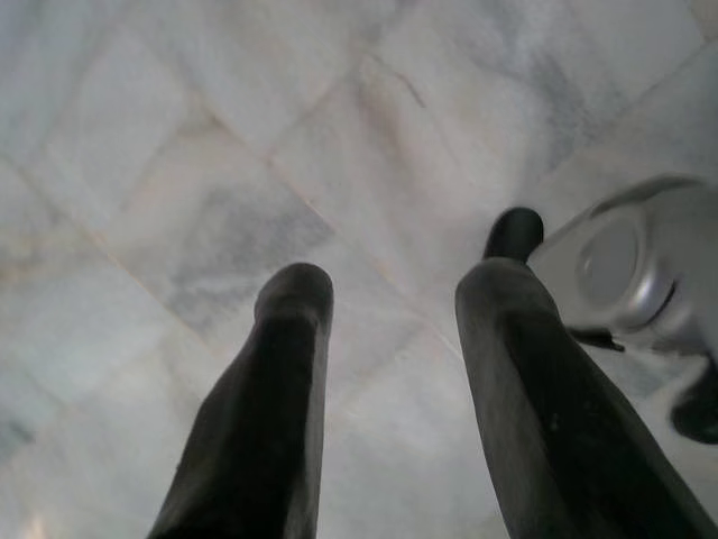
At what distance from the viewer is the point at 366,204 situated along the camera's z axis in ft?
1.902

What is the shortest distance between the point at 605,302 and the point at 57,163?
0.671 metres

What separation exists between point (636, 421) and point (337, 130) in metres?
0.547

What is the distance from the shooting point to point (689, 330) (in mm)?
216

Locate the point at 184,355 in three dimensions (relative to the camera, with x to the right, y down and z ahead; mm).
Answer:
(-247, 117, 633)

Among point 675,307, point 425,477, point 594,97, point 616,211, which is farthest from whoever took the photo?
point 425,477

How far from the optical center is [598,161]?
551mm

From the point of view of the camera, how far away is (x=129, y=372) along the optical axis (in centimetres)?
64.1

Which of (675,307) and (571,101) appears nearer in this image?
(675,307)

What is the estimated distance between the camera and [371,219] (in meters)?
0.582

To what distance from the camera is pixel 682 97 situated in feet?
1.757

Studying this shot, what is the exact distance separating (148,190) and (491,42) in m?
0.474

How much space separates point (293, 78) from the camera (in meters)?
0.562

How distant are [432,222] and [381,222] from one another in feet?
0.210

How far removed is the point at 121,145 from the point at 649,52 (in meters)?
0.665

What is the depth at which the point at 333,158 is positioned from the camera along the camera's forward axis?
0.574 metres

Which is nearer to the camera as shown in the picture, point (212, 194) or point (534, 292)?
point (534, 292)

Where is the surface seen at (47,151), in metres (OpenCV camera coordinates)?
(-0.422, -0.163, 0.604)

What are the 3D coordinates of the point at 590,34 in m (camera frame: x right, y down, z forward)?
(0.272, -0.281, 0.530)

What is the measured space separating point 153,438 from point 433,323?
1.439ft

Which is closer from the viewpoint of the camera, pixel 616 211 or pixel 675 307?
pixel 675 307

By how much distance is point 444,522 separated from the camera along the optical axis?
2.060 ft

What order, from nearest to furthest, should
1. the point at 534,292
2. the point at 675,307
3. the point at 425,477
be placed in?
1. the point at 534,292
2. the point at 675,307
3. the point at 425,477
